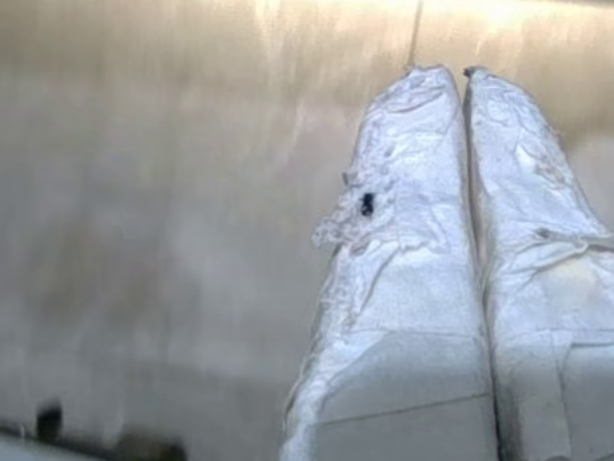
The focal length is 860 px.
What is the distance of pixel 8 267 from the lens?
38.56 inches

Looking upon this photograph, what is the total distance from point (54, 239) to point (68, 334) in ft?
0.342

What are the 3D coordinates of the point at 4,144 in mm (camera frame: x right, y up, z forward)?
(-337, 99, 1003)

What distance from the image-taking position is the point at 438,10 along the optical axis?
919 mm

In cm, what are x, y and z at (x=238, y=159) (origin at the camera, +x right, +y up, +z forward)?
(-7.1, 7.8, 94.0)

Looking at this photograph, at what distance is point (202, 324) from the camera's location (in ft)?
3.024

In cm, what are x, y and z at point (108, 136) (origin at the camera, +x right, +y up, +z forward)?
(-21.6, 10.6, 97.6)

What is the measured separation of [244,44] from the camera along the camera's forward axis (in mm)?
957

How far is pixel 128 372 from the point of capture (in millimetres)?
932

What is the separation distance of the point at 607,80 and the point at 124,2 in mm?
550

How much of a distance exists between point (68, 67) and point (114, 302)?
0.902ft

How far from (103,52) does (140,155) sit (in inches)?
5.23

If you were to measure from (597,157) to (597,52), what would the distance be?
0.375 ft

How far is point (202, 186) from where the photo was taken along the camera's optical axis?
94.3 cm

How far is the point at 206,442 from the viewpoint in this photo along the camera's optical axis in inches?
35.55

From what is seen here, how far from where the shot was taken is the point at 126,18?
0.994 meters

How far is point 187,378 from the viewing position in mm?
917
